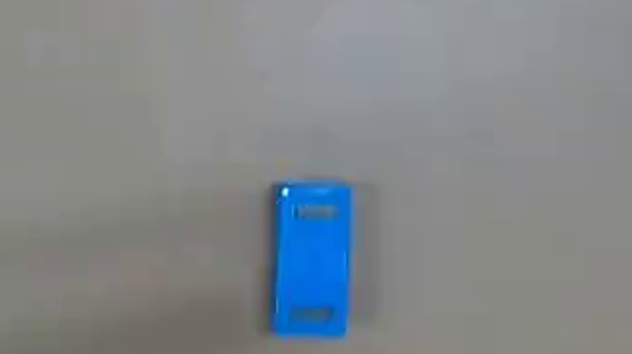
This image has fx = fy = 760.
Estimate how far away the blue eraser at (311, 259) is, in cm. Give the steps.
Actual size ≈ 11.0 cm
Endpoints: (309, 334), (314, 181)
Apparent size = √((314 - 309)² + (334 - 181)²) = 153 px
Distance from the camera = focal length × actual size / apparent size = 760 × 11.0 / 153 = 54.6 cm
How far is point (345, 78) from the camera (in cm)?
56.0
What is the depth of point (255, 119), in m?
0.559
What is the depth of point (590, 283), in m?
0.572
